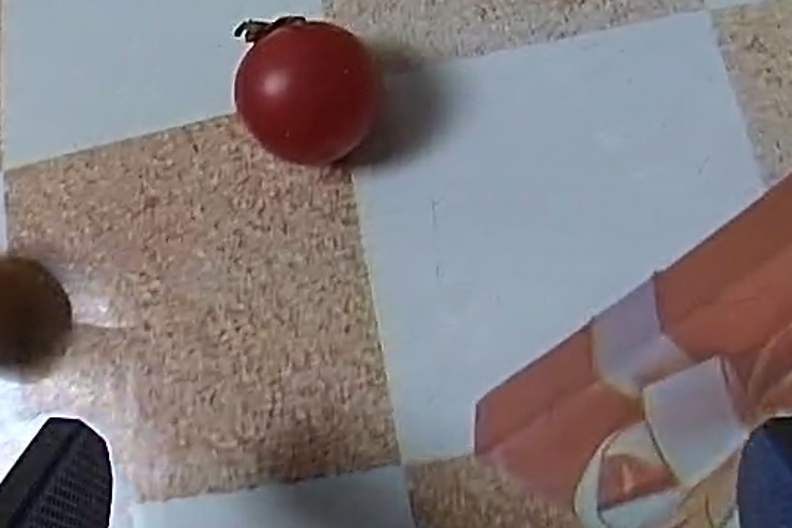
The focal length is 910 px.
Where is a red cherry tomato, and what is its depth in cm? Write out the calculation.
Location: (306, 92)
Endpoints: (233, 91), (382, 91)
Apparent span = 382 - 233 = 149 px
Physical span ≈ 2.3 cm
Depth = focal length × physical span / apparent span = 910 × 2.3 / 149 = 14.0 cm
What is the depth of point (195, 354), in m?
0.14
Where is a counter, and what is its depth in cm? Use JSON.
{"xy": [516, 127], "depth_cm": 14.9}
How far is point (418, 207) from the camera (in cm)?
14.8
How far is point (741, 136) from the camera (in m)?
0.14
